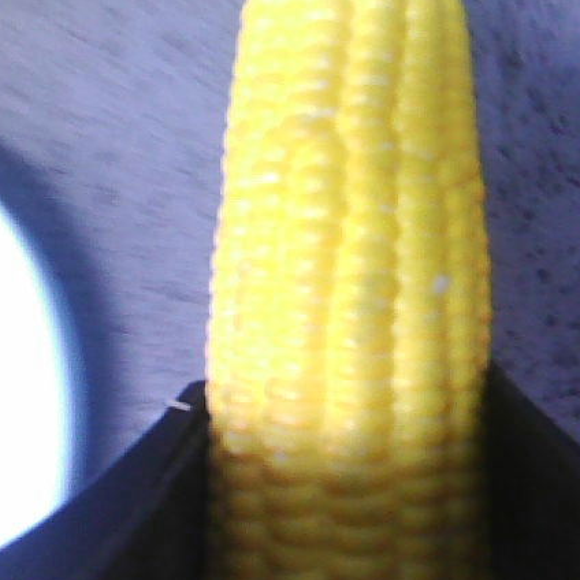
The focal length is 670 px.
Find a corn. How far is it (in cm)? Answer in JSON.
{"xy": [353, 300], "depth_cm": 9.1}
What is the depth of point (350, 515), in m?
0.086
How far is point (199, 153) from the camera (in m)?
0.201
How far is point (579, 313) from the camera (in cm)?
17.0
